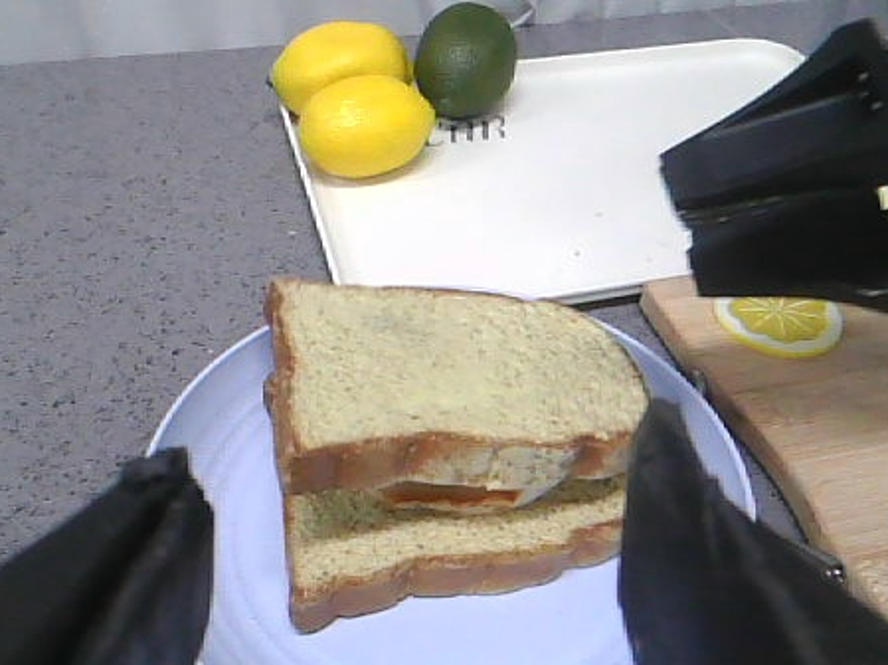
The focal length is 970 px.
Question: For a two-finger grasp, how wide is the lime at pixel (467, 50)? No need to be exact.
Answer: 6 cm.

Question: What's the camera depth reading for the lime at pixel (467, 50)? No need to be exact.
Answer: 60 cm.

